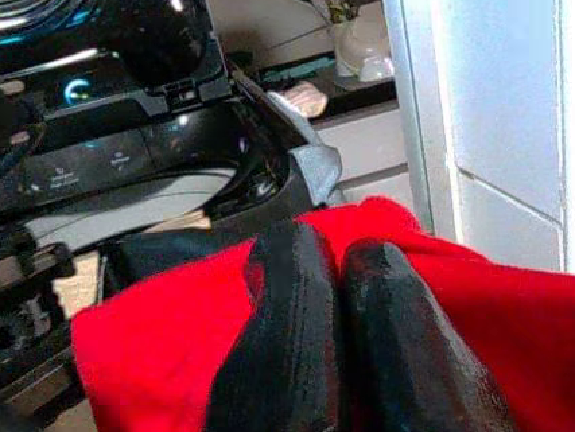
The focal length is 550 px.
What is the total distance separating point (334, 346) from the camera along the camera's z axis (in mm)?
66

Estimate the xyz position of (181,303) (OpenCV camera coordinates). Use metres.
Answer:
(-0.023, 0.019, 0.120)

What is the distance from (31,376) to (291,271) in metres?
0.111

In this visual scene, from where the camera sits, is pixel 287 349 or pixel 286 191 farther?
pixel 286 191

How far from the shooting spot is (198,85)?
0.747 m

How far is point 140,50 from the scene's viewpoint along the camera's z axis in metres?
0.692

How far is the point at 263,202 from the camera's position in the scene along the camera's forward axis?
0.471 metres

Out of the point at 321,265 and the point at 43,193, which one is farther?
the point at 43,193

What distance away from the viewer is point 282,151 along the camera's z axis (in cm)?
49.6

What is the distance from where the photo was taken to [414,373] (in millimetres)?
62

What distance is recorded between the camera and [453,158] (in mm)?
398

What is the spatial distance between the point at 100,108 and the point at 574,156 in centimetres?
63.0

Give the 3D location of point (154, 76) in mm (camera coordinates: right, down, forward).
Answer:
(-176, -185, 718)

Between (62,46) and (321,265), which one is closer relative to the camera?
(321,265)

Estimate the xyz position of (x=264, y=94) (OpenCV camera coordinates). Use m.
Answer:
(-0.026, -0.138, 0.618)

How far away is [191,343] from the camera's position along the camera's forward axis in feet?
0.371

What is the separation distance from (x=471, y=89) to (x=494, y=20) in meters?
0.057

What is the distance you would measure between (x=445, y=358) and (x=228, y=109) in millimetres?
733

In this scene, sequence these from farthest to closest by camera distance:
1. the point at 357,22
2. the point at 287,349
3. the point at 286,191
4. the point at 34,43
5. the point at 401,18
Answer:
the point at 357,22
the point at 34,43
the point at 286,191
the point at 401,18
the point at 287,349

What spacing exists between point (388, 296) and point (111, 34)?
27.31 inches

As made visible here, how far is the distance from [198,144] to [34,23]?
0.255 m

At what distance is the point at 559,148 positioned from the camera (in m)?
0.274

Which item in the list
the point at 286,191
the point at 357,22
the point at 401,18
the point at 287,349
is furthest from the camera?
the point at 357,22
